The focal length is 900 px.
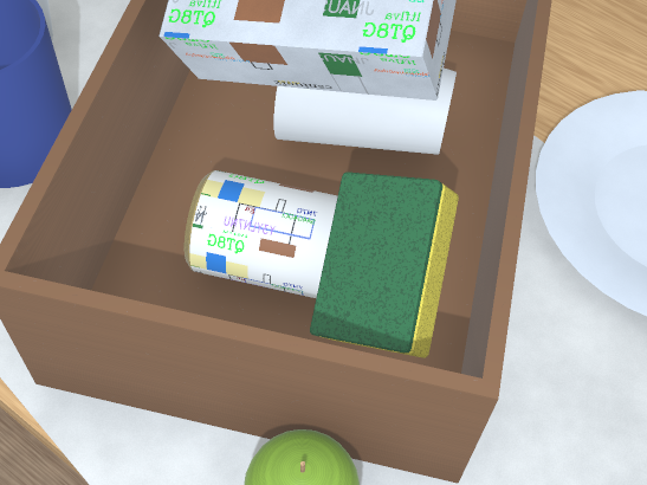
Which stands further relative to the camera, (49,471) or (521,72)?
(49,471)

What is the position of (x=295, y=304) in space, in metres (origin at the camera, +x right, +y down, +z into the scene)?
(-0.018, 0.040, 0.581)

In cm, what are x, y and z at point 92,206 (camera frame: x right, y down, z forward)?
(-14.1, -2.2, 55.2)

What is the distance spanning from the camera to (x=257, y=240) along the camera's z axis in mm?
538

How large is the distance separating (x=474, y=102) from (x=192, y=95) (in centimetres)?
21.6

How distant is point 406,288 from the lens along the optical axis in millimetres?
482

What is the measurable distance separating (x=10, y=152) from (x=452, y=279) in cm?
30.6

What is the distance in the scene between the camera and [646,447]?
537 millimetres

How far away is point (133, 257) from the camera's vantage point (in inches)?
23.49

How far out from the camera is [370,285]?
49.3 cm

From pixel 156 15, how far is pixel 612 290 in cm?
34.9

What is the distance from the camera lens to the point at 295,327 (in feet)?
1.88

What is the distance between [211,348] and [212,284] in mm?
141

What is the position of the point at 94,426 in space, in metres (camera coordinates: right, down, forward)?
(-0.136, 0.109, 0.534)

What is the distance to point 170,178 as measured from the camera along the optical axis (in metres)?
0.63

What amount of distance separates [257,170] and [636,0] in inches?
14.72

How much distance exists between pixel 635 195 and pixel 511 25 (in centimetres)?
17.3

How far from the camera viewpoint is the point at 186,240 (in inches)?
21.57

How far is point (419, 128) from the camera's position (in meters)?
0.60
